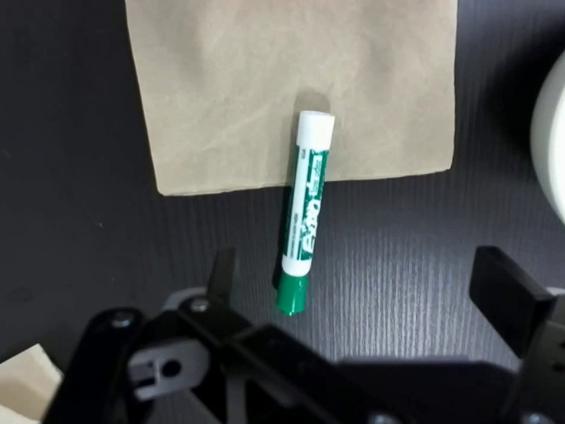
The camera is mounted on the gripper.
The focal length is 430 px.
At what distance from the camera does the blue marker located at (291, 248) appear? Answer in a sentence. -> This photo doesn't show any blue marker.
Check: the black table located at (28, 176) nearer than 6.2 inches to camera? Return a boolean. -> false
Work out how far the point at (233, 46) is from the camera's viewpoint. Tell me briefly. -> About 8.6 inches from the camera.
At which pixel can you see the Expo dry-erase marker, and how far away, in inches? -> (305, 206), 9.0 inches
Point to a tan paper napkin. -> (246, 106)
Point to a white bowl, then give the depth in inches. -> (560, 135), 7.0 inches
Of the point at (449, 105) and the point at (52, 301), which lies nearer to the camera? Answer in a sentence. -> That would be the point at (449, 105).
